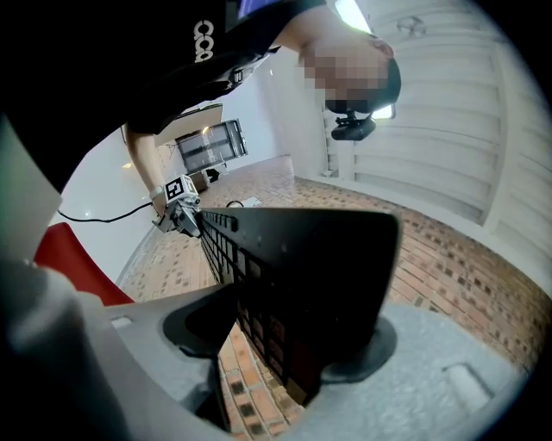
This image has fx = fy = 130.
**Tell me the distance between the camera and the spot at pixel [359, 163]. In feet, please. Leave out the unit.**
4.7

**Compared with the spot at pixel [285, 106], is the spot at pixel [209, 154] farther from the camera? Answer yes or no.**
Yes.

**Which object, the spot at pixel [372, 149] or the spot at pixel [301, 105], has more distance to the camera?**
spot at pixel [301, 105]

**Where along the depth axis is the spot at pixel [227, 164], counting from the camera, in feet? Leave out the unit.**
17.2

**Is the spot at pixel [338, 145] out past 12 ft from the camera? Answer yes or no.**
No.

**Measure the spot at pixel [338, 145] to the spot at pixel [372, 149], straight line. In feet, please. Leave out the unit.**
1.5

